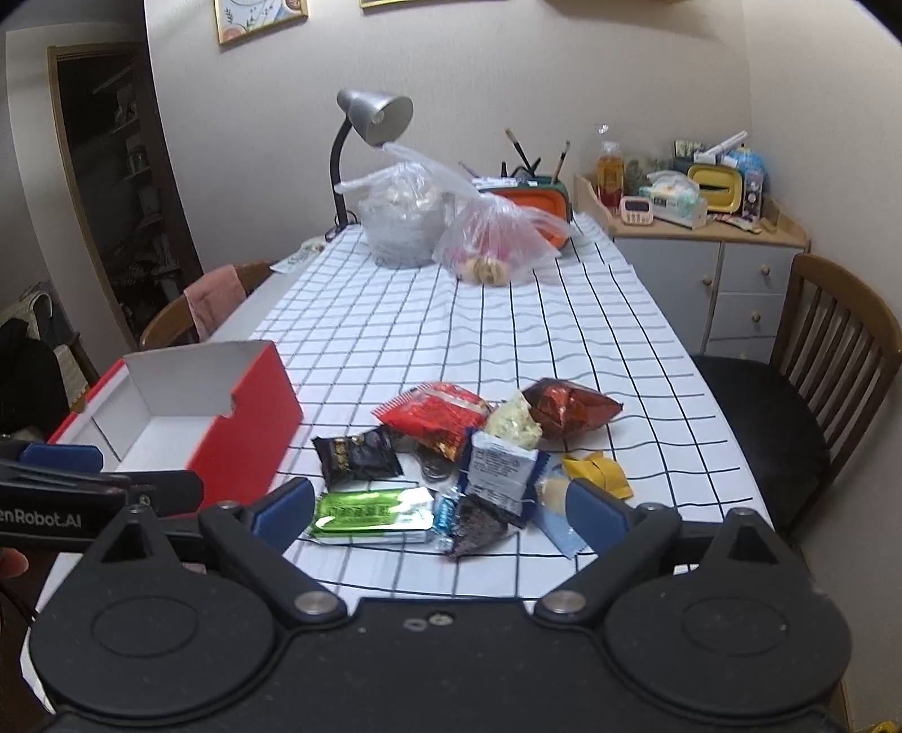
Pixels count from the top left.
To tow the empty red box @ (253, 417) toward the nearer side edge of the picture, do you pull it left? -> Yes.
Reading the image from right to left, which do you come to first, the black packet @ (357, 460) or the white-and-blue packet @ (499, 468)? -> The white-and-blue packet.
